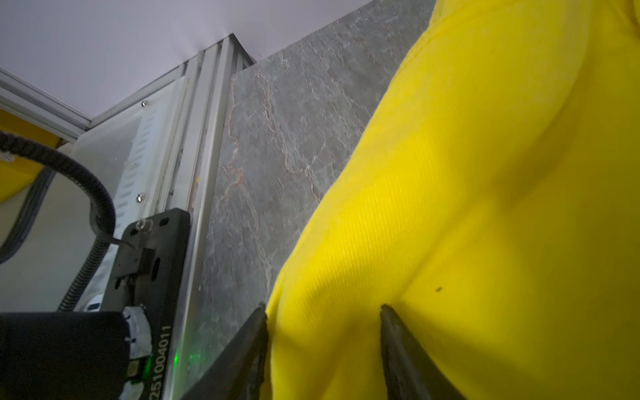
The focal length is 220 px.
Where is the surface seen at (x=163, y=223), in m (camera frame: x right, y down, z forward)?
(-0.125, 0.021, 0.177)

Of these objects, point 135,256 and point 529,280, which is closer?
point 529,280

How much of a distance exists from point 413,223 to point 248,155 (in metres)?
0.14

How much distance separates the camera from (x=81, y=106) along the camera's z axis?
1.196ft

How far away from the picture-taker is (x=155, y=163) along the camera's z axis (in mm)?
230

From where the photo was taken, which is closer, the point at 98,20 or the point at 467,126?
the point at 467,126

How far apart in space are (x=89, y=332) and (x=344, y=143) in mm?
171

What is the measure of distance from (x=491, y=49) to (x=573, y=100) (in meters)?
0.04

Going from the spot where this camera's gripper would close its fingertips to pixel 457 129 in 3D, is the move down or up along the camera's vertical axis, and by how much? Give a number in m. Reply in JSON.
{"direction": "up", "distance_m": 0.074}

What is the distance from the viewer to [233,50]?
0.878ft

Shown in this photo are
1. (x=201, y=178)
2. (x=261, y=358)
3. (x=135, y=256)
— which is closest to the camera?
(x=261, y=358)

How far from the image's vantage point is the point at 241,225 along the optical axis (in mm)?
156

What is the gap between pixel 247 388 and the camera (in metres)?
0.07

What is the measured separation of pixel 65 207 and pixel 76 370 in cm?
27.4

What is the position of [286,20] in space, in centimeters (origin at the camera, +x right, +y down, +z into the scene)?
(-4.1, -19.8, 27.1)

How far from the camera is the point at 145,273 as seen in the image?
15.8 cm

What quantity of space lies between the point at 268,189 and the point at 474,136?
12.1 centimetres

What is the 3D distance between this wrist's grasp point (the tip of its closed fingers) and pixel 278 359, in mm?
22

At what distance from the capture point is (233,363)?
6.5cm

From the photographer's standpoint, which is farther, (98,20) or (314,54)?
(98,20)

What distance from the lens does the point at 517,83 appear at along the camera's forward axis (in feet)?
0.29

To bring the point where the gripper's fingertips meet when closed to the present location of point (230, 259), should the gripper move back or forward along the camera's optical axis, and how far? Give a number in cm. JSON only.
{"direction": "forward", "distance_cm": 5.3}

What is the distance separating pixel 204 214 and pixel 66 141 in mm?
391

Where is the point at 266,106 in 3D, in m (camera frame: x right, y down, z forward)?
(-0.048, -0.074, 0.198)

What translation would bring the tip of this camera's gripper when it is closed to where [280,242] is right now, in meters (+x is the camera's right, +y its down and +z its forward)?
(-0.025, -0.024, 0.042)

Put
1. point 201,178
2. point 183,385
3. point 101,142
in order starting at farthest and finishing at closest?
point 101,142 → point 201,178 → point 183,385

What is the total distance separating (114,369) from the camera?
117 millimetres
